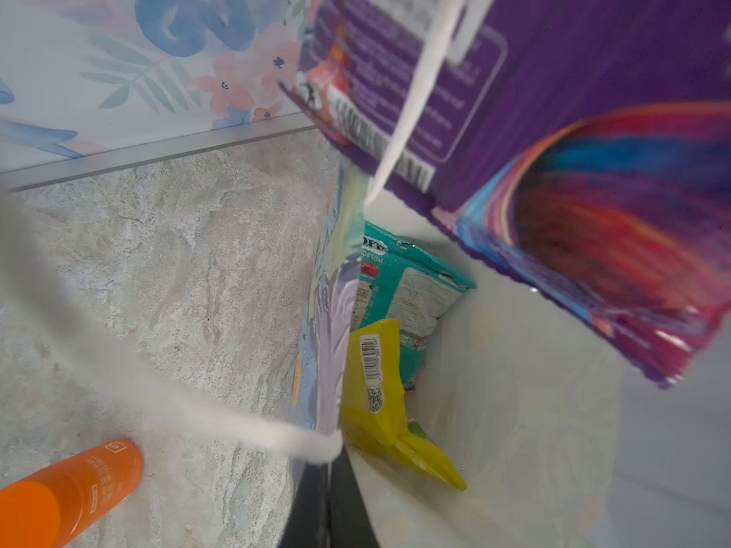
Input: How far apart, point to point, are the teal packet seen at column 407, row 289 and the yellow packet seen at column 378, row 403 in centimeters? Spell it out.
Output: Ten centimetres.
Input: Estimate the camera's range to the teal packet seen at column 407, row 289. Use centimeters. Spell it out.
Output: Twenty-eight centimetres.
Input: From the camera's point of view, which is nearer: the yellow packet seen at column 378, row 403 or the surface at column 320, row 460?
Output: The surface at column 320, row 460.
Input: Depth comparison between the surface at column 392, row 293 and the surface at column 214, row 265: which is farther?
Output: The surface at column 214, row 265.
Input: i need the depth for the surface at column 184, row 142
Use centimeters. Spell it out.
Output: Thirty-six centimetres.
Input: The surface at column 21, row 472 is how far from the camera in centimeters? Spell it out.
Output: Twenty-five centimetres.
